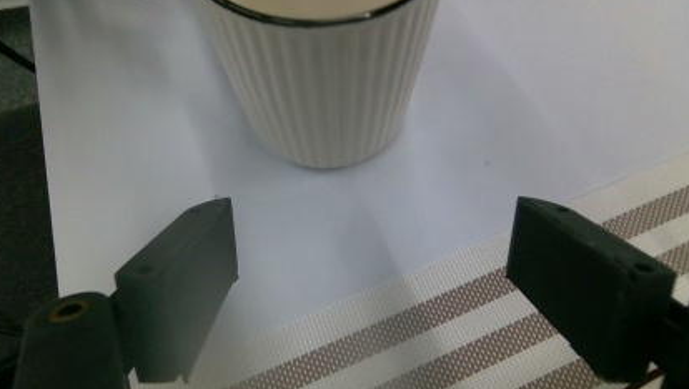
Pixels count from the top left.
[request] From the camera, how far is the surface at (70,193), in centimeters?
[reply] 18.1 cm.
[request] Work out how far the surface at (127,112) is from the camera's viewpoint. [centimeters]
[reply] 20.0 cm.
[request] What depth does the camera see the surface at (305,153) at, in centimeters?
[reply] 16.8 cm.
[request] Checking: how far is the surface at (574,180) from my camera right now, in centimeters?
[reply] 18.5 cm.
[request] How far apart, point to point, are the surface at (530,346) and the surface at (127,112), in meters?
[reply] 0.234 m.
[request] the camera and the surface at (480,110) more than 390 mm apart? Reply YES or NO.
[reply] NO.
